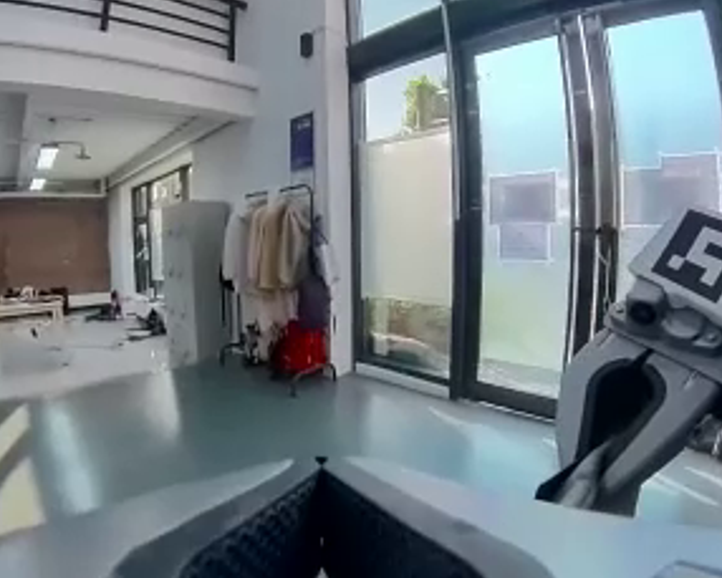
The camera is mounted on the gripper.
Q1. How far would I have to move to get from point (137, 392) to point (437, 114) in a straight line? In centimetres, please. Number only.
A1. 310.6

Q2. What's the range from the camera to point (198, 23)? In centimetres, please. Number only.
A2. 304.2

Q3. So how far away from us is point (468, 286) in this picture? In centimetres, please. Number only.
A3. 255.7

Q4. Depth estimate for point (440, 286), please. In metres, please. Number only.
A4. 2.739

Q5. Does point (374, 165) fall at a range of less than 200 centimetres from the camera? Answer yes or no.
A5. No

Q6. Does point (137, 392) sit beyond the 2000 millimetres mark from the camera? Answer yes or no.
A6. Yes

